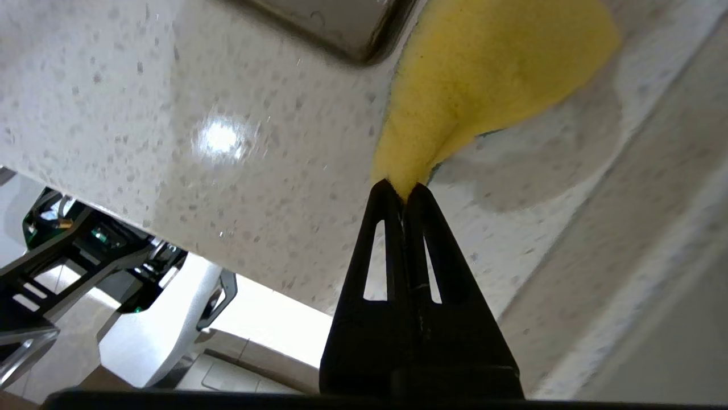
Input: Roughly how far is the spot at pixel (640, 50) from the sponge at (489, 73) in the actual scene?
Output: 0.068 m
Input: please estimate depth for the spot at pixel (602, 293)
Output: Somewhere near 0.147 m.
Input: Which is the far one, the spot at pixel (31, 285) or the sponge at (489, 73)?
Output: The spot at pixel (31, 285), by depth.
Input: Depth estimate for the spot at pixel (646, 86), please.
Output: The depth is 0.145 m.
Input: What distance is there between the spot at pixel (697, 53) and the spot at pixel (31, 285)?
Output: They're about 1.019 m apart.
Input: How far back from the lens is the spot at pixel (640, 50)?
Output: The camera is 0.142 m from the spot at pixel (640, 50).
